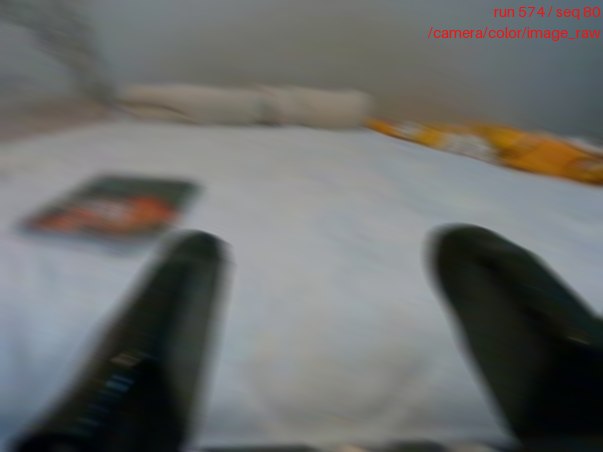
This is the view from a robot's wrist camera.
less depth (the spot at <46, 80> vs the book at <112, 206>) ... The book at <112, 206>
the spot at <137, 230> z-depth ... 413 mm
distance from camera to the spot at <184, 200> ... 507 mm
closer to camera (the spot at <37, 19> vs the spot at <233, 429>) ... The spot at <233, 429>
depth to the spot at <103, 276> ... 341 mm
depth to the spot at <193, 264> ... 78 mm
